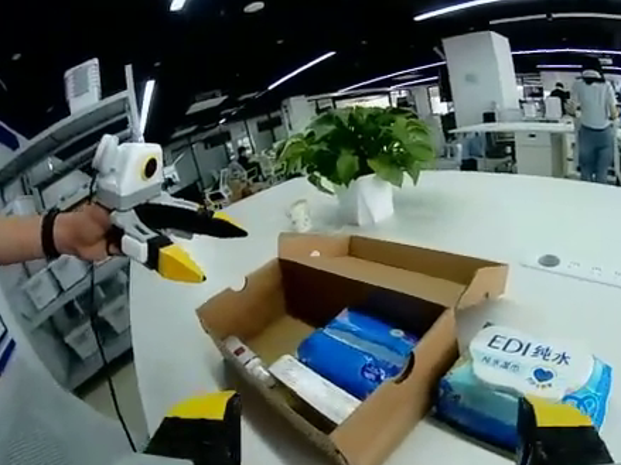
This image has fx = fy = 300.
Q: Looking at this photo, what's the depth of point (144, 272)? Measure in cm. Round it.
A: 101 cm
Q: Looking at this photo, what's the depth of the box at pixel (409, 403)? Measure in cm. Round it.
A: 20 cm
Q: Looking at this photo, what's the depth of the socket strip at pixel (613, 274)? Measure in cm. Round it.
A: 27 cm
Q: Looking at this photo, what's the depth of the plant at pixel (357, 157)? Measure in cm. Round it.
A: 60 cm
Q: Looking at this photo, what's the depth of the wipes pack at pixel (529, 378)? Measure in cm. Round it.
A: 15 cm
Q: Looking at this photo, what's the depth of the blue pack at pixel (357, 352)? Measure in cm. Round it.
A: 25 cm
